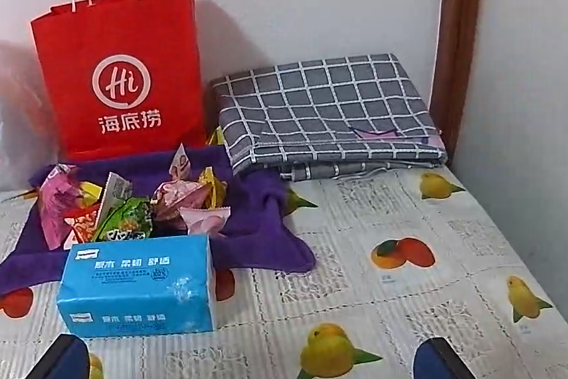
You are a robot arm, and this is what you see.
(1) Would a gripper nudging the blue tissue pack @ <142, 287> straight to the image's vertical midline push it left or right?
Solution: right
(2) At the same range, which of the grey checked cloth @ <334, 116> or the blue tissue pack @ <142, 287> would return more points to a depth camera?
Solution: the grey checked cloth
